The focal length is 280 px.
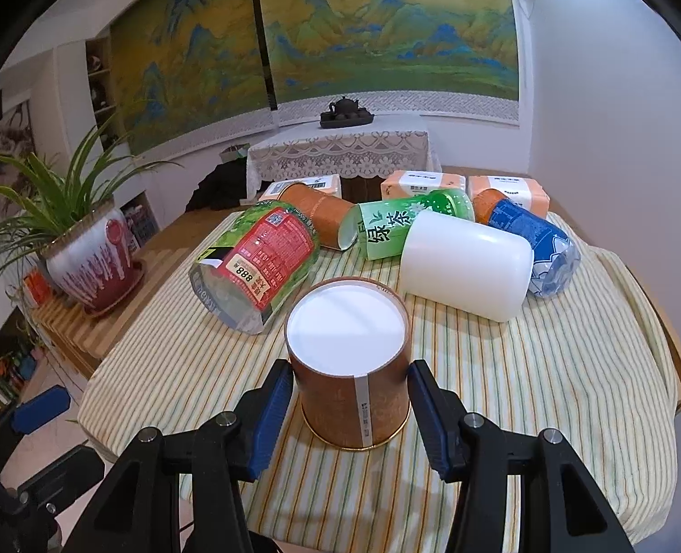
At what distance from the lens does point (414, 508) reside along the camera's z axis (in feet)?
0.359

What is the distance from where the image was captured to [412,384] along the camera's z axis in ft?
0.343

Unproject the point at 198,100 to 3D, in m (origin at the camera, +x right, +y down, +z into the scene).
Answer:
(-0.998, -1.251, 1.474)

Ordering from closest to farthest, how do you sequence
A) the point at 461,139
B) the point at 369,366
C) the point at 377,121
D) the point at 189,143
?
the point at 369,366 < the point at 377,121 < the point at 461,139 < the point at 189,143

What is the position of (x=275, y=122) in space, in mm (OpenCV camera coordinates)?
(-418, -993, 1554)

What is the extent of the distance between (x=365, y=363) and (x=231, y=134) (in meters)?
1.982

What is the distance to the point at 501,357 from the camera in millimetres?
179

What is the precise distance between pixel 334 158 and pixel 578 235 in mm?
1060

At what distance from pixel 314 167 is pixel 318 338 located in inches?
40.67

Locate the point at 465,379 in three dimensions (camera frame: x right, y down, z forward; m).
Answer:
(0.088, 0.072, 0.171)

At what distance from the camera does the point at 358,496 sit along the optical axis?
0.121 meters

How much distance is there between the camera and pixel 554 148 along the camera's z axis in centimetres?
102.2

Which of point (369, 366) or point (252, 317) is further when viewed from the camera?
point (252, 317)

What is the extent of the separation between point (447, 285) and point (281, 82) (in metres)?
1.760

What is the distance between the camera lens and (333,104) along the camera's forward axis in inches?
43.65

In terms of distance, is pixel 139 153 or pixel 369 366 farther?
pixel 139 153

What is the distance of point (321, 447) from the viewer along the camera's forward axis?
14.8cm

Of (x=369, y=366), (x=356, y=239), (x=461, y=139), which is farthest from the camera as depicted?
(x=461, y=139)

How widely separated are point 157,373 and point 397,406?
215 mm

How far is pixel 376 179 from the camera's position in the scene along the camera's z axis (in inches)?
40.39

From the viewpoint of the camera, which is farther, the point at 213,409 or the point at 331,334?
the point at 213,409

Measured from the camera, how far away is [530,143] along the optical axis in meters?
1.284

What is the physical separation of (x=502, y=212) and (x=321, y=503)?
0.289 metres
